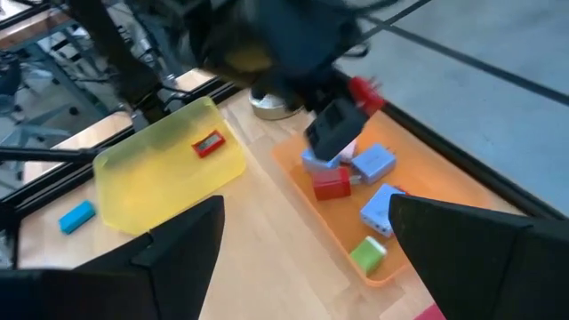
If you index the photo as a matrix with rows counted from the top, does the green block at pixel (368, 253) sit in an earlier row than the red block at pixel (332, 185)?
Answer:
no
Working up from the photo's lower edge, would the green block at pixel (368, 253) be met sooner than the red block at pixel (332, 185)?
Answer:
yes
